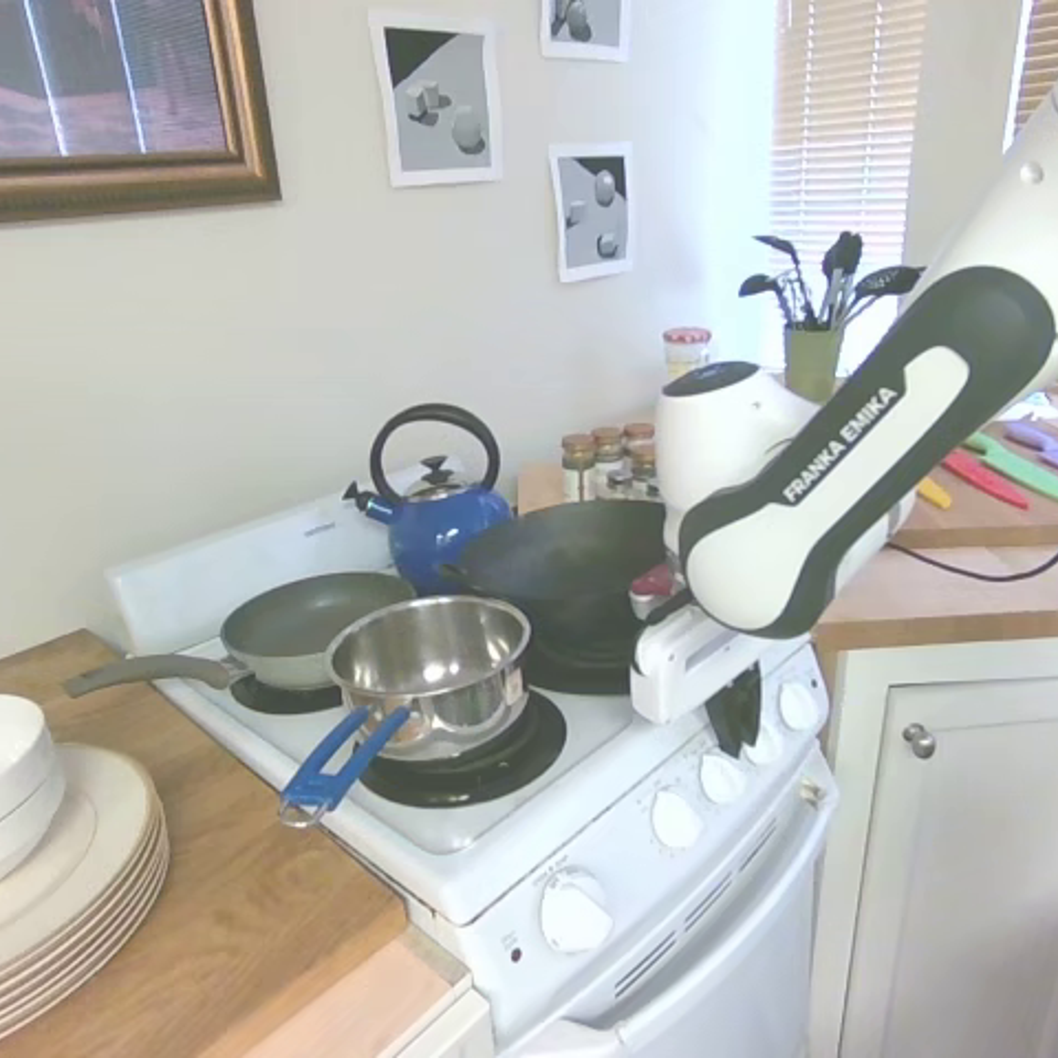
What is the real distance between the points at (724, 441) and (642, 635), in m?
0.155
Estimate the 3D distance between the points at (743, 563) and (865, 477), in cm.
8.6
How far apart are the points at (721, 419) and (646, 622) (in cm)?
15.9
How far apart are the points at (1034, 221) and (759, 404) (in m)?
0.213
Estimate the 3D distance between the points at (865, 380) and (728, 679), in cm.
34.7
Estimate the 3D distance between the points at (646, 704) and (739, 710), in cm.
11.3
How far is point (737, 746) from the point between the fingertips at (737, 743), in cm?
1.5
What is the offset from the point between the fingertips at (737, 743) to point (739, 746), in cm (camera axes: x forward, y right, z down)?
-1.8, -0.3, -0.3
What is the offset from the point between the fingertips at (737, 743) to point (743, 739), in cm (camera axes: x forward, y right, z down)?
-1.7, 0.1, -0.8
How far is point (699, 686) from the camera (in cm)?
67.5
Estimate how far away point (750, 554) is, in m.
0.493
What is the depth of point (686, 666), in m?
0.662
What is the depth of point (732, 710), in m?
0.727
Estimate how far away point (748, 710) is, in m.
0.742
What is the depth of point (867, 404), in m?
0.426
